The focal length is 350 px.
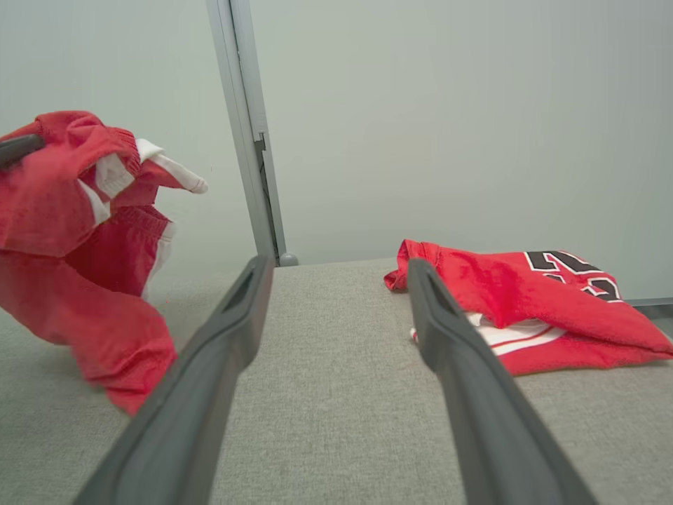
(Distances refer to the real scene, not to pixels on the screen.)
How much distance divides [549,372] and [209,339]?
0.900 ft

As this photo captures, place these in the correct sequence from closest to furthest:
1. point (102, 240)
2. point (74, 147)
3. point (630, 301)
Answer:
point (74, 147) → point (102, 240) → point (630, 301)

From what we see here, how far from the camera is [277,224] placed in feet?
2.378

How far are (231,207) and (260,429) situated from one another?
54.3 cm

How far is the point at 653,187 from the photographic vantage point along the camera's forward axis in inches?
26.60

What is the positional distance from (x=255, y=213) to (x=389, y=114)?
32.9 centimetres

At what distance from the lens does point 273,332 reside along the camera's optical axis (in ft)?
1.051

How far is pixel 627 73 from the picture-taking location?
23.00 inches

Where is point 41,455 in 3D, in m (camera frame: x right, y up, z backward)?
(-0.198, -0.137, -0.224)

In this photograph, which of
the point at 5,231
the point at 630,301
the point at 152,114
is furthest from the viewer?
the point at 630,301

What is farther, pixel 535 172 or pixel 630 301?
pixel 630 301

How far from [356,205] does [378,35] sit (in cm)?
30.4

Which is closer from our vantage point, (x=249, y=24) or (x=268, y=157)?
(x=249, y=24)

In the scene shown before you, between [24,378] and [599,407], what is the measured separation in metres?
0.458

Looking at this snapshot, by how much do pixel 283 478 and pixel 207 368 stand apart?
173 mm

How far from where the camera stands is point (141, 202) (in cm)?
27.9

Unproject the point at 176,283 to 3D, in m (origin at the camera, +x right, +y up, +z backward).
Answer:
(-0.204, -0.039, -0.439)

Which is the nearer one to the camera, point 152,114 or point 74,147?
point 74,147

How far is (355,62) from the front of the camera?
1.926ft

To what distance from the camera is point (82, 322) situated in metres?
0.249

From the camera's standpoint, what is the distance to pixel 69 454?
224mm

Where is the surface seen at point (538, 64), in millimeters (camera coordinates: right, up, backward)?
(356, 332, -584)

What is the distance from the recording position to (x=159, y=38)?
1.885 feet
